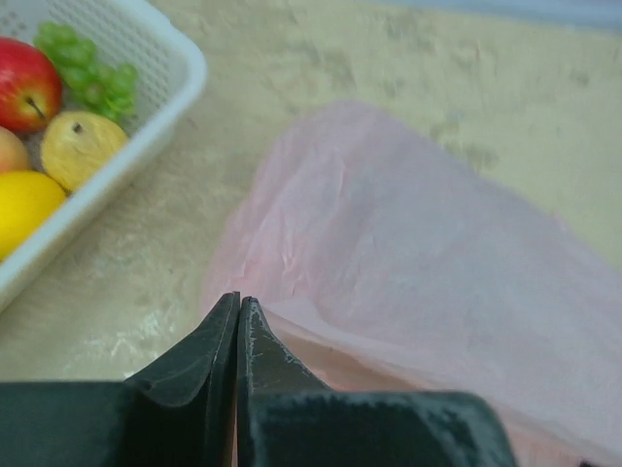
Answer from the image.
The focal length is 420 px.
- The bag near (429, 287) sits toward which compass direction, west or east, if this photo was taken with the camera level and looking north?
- East
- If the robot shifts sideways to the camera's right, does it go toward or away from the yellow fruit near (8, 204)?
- Away from
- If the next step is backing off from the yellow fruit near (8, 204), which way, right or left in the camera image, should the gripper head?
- Right
